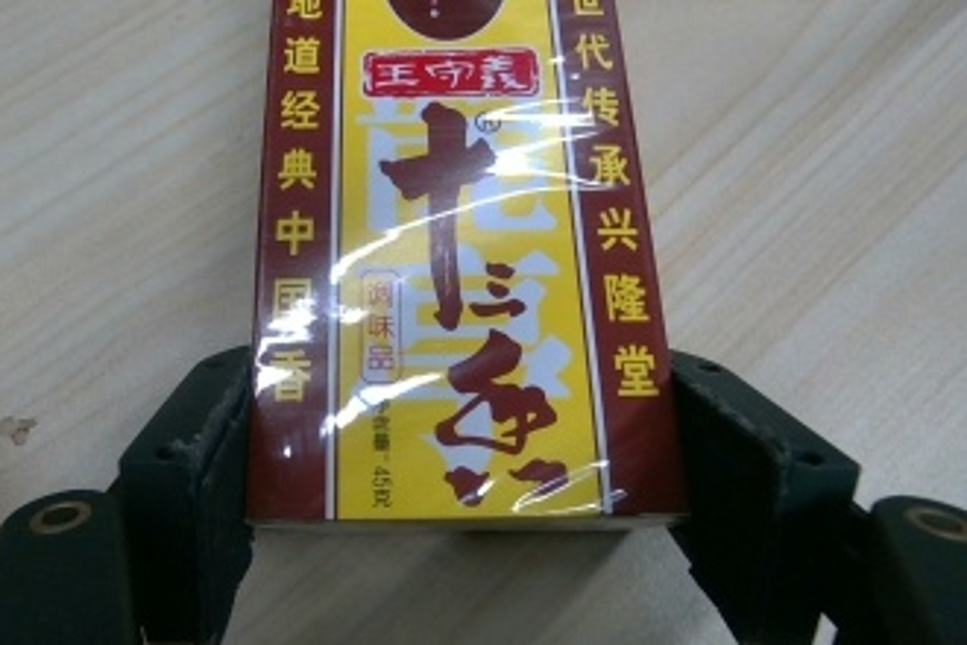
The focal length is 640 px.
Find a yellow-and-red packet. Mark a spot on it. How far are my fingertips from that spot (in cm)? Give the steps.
Where the fingertips would meet: pixel (456, 388), depth: about 11.2 cm
Yellow-and-red packet: pixel (464, 403), depth: about 7.8 cm
Ahead = object depth - fingertip depth = 7.8 - 11.2 = -3.4 cm
Right of the fingertips: about -0.2 cm
Down from the fingertips: about 0.0 cm
Total distance = sqrt(ahead^2 + right^2 + down^2) = sqrt((-3.4)^2 + (-0.2)^2 + 0.0^2) = 3.4 cm
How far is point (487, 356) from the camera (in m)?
0.080
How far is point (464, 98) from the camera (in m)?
0.091
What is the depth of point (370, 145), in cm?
8.8
